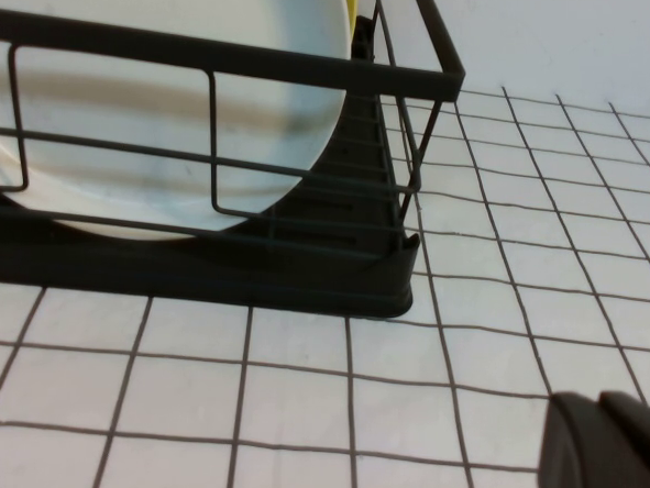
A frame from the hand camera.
(1) Work out how far the white plate at (164,92) is from the camera's viewpoint. Answer in centimeters. Leave out the unit.
Solution: 33.9
(2) Pixel (492,202) or pixel (239,102), farther from camera?
Solution: pixel (492,202)
(3) distance from camera to pixel (617,309) (centimeters)? Leave out the unit.
Solution: 40.0
(4) Tell me the distance from the camera to pixel (494,168). Answer in centimeters. Leave out the unit.
Solution: 50.0
